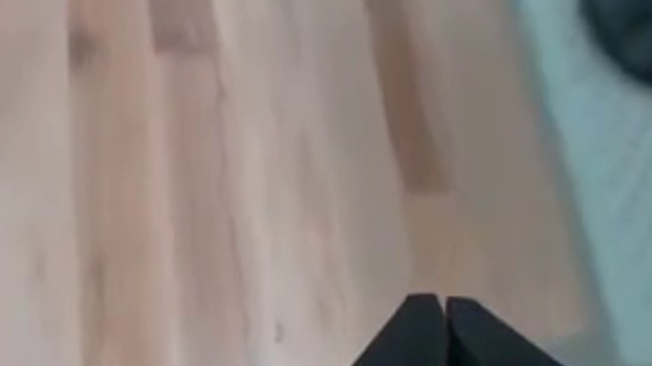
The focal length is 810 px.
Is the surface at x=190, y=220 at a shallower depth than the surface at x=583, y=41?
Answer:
no
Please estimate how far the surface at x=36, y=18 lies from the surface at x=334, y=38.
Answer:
0.166 meters
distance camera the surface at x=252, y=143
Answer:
0.442 meters
